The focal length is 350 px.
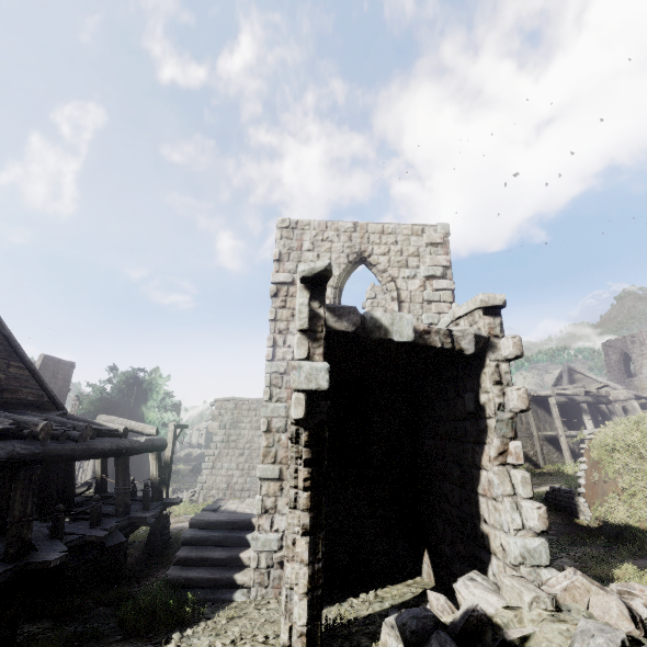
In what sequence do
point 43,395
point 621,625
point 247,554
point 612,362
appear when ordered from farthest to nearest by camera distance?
1. point 612,362
2. point 43,395
3. point 247,554
4. point 621,625

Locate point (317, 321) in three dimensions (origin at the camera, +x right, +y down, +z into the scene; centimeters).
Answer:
(-9, -3, 503)

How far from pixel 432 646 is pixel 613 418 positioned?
27.9 metres

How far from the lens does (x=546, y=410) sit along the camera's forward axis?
25.9m

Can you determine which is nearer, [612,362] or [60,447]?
[60,447]

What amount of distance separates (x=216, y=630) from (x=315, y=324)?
6431mm

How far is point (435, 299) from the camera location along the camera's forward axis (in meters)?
11.4

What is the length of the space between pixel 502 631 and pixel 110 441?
10994 millimetres

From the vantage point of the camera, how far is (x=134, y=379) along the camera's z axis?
32.1 m

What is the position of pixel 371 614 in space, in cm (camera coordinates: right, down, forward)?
(89, 542, 672)

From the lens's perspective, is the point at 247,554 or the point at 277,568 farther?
the point at 247,554

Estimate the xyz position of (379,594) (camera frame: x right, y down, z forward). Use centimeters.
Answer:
(125, 600, 797)

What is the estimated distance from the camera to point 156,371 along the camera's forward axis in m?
31.7

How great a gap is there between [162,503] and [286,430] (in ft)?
23.4

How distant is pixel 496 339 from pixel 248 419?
2062cm

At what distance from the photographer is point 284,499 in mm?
9647

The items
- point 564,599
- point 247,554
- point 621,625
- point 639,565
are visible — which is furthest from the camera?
point 247,554

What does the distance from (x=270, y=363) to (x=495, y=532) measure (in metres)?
6.91

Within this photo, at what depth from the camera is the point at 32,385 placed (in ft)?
35.0

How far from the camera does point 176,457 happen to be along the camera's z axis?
65.1 m

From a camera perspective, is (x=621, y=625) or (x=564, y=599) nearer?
(x=621, y=625)

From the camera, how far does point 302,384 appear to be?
457 centimetres

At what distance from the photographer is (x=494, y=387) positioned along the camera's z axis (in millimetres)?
5886
